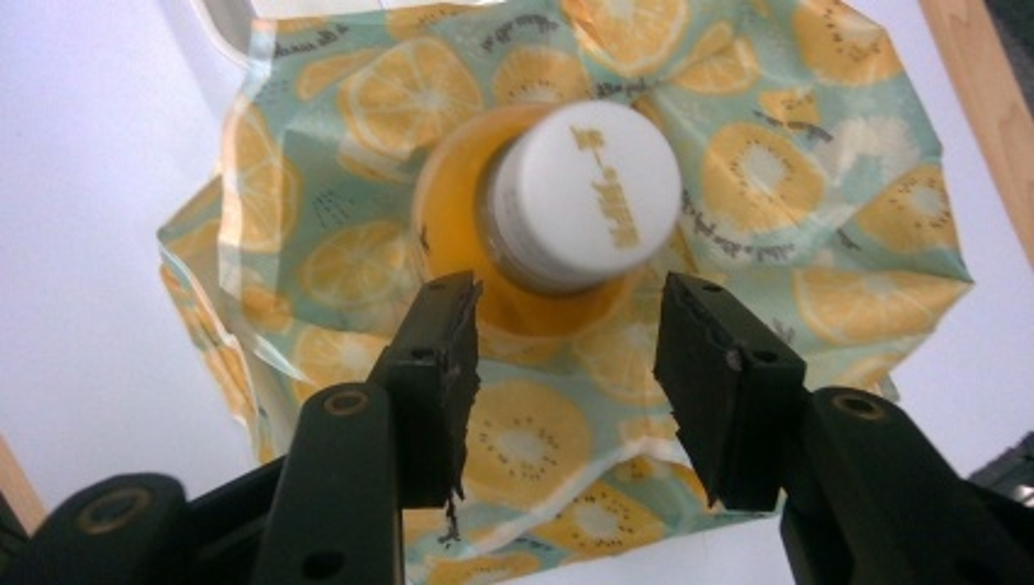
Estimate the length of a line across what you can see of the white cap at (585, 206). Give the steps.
Physical span ≈ 3.2 cm
Edge pixels: (542, 120), (619, 273)
Span in the image = √((619 − 542)² + (273 − 120)²) = 171 px
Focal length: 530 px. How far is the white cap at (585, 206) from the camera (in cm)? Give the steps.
Depth = focal length × physical span / span in the image = 530 × 3.2 / 171 = 9.9 cm
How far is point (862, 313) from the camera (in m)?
0.179
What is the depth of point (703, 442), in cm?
8.4
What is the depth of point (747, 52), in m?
0.229
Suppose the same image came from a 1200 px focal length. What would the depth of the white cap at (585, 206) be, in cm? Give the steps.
Depth = focal length × physical span / span in the image = 1200 × 3.2 / 171 = 22.5 cm
